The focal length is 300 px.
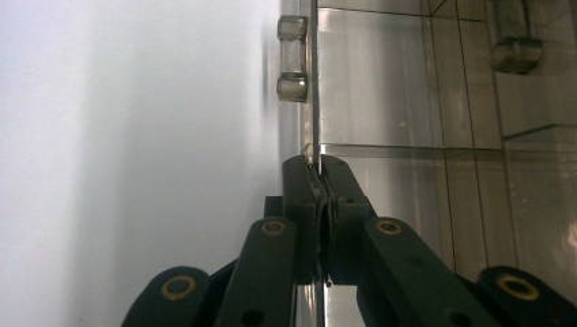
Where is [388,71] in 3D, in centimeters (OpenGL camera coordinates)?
(4.8, 4.3, -14.0)

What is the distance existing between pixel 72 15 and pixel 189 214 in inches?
4.07

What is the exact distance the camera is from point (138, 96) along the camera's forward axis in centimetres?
13.0

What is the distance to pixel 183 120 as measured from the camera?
131mm

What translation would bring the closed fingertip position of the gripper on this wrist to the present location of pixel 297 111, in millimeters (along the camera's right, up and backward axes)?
(-5, 29, -17)

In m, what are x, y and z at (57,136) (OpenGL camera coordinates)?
(-0.097, 0.011, -0.124)

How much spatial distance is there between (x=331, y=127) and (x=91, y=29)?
0.116m

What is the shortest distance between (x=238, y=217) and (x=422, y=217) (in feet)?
0.264

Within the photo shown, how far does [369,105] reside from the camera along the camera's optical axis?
0.443 feet

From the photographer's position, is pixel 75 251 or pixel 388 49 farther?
pixel 388 49

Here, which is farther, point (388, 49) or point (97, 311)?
point (388, 49)

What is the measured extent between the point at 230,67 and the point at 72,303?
118 mm

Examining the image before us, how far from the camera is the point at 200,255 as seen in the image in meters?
0.124

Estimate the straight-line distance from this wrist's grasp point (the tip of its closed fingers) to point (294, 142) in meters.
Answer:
0.023

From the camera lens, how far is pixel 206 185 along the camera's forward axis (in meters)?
0.128

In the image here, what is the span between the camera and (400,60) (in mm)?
142

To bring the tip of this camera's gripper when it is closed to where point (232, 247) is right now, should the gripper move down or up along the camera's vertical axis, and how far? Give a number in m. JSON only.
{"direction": "down", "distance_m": 0.029}

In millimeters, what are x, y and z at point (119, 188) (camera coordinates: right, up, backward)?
(-71, -11, -124)

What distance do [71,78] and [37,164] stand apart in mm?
39

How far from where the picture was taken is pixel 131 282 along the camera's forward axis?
120 millimetres

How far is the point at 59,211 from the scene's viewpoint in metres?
0.120

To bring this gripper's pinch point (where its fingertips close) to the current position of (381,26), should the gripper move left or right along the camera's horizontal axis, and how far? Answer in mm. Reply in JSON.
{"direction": "right", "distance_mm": 37}

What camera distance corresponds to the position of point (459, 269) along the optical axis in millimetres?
128

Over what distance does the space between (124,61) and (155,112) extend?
0.027 m
